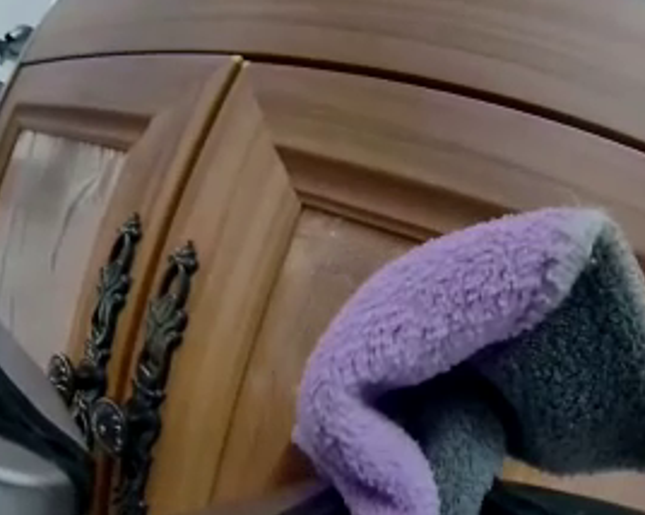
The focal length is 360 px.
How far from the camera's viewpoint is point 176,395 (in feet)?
0.440

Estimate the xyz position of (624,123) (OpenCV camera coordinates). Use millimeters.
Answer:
(92, -46, 87)

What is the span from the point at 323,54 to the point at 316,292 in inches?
3.58

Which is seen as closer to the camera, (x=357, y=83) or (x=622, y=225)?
(x=622, y=225)

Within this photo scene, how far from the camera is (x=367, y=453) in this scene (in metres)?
0.065

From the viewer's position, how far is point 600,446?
0.206 ft

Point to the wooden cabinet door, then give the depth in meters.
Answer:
[448,162], 0.108 meters

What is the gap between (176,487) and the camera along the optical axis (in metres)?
0.131

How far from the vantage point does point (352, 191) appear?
0.399 feet

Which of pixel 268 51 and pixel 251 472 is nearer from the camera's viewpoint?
pixel 251 472

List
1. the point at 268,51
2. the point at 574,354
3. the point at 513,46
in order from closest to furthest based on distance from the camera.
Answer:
1. the point at 574,354
2. the point at 513,46
3. the point at 268,51

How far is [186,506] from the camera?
0.421 ft

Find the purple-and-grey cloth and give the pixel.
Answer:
(448,374)

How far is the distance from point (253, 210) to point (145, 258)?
54 millimetres

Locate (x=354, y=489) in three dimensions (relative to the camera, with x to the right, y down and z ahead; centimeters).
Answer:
(0.5, 4.8, 6.7)

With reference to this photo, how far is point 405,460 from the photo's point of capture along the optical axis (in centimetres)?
6.5

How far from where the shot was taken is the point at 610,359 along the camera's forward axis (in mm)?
56

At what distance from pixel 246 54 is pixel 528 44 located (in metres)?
0.112

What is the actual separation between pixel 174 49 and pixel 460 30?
0.450 feet
